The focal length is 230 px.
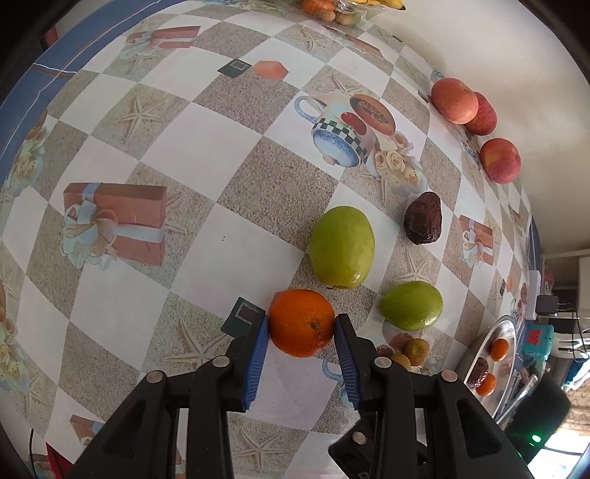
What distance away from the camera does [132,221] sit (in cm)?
11.0

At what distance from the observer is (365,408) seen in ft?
0.204

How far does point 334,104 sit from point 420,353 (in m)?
0.219

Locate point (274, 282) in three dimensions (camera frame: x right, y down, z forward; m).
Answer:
(-0.014, 0.014, 0.138)

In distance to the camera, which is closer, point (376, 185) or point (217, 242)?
point (217, 242)

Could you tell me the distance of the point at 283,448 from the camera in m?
0.129

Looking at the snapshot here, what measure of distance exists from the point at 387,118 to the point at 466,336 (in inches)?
10.08

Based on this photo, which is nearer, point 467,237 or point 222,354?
point 222,354

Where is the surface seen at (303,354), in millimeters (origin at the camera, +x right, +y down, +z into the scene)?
(3, 52, 115)

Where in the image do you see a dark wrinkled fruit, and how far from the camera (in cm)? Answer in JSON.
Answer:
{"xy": [423, 223], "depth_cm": 14.8}

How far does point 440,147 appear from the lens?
0.648ft

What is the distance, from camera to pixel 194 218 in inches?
4.90

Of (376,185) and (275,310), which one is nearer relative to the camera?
(275,310)

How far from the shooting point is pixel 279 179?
143 millimetres

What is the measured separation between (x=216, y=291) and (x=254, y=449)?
4.86 inches

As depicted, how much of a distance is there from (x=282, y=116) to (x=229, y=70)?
0.068 metres

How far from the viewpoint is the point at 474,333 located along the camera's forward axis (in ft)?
0.692

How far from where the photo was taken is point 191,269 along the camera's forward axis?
4.80 inches
